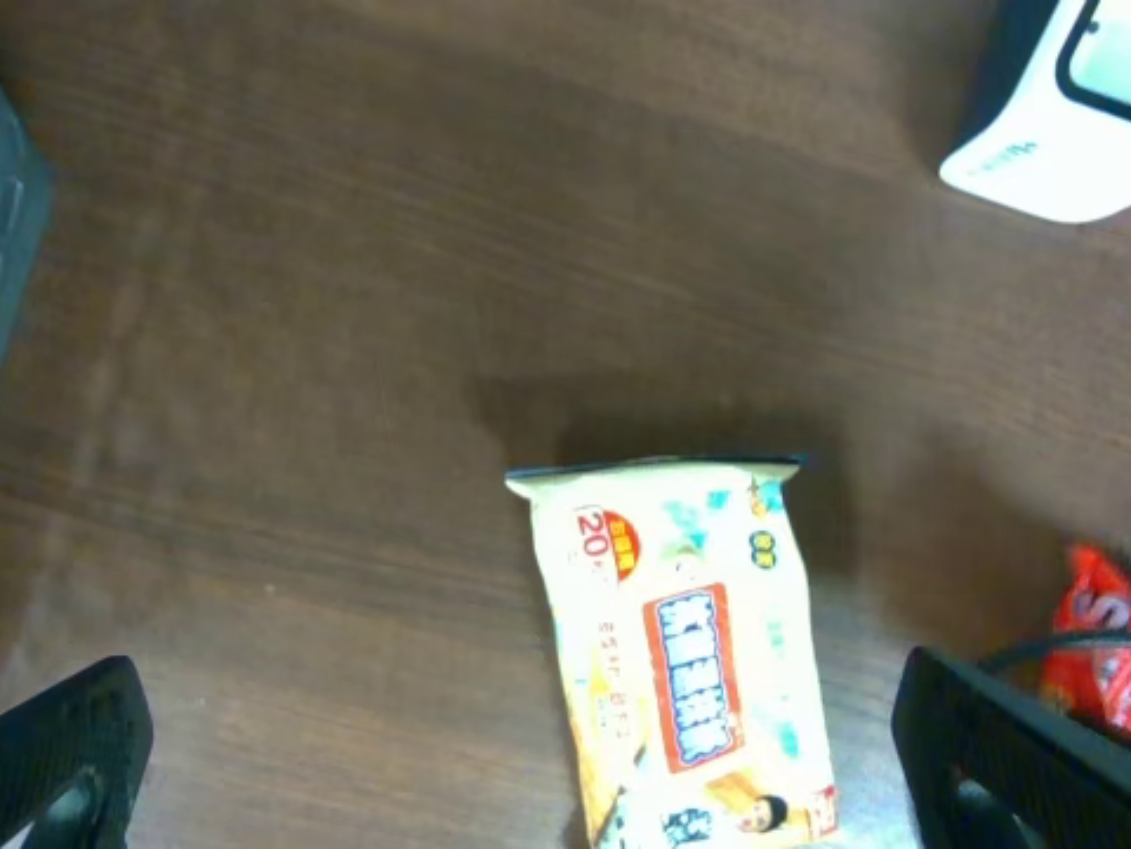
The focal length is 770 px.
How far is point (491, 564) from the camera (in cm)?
37.7
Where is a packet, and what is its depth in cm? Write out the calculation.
Location: (670, 557)
Opposite edges: (561, 670), (809, 640)
Apparent size = √((809 - 561)² + (670 - 640)²) = 250 px
Physical size ≈ 11.4 cm
Depth = focal length · physical size / apparent size = 770 · 11.4 / 250 = 35.1 cm
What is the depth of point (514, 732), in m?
0.380
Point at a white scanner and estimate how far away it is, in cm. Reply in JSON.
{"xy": [1108, 71], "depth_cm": 32.4}
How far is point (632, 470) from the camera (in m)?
0.342
